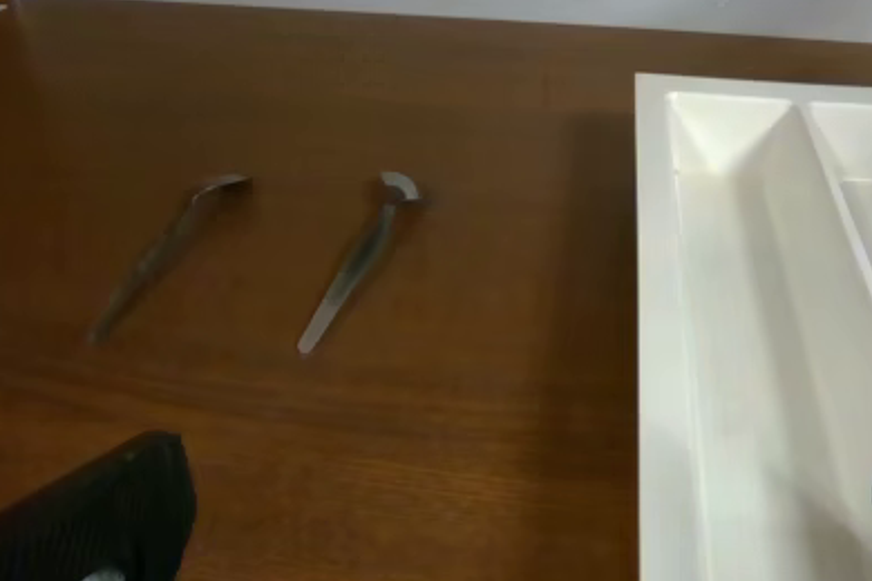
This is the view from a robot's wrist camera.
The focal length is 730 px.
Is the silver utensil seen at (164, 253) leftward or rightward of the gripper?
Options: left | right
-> left
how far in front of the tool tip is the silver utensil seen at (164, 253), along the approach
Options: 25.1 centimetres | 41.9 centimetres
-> 25.1 centimetres
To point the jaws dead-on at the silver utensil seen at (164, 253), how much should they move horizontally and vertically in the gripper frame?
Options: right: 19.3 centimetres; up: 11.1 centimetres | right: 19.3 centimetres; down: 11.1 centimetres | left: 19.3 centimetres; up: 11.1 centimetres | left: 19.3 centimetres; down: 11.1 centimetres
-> left: 19.3 centimetres; down: 11.1 centimetres
